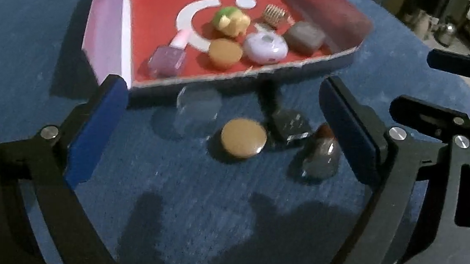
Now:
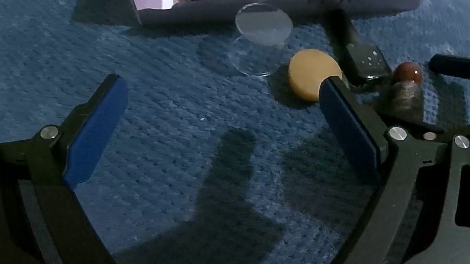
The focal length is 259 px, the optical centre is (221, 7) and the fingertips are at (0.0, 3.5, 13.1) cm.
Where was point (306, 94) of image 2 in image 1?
[235, 153]
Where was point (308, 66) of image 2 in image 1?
[236, 132]
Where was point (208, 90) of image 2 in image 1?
[160, 152]
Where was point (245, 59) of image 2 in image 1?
[189, 126]
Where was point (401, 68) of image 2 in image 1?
[322, 127]
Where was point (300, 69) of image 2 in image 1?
[230, 135]
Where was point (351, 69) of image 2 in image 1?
[275, 132]
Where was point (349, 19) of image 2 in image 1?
[278, 87]
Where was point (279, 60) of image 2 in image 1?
[213, 128]
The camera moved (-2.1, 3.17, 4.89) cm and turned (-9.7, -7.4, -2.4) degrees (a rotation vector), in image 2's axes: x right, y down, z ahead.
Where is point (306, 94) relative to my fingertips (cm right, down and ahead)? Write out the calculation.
Same point in image 1: (235, 153)
Lens distortion: too large to triangulate
Depth by eye: about 14.5 cm
Right of the camera: about 5.1 cm
Down from the camera: about 5.3 cm
Offset = (right, down, depth) - fingertips = (5.1, 5.3, 14.5) - (0.0, 3.5, 13.1) = (5.1, 1.8, 1.4) cm
Is that point where the fingertips would close? no
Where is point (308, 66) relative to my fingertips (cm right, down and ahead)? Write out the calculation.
Same point in image 1: (236, 132)
Lens distortion: too large to triangulate
Depth by eye: about 15.9 cm
Right of the camera: about 5.6 cm
Down from the camera: about 3.9 cm
Offset = (right, down, depth) - fingertips = (5.6, 3.9, 15.9) - (0.0, 3.5, 13.1) = (5.6, 0.4, 2.8) cm
Is that point where the fingertips would close? no
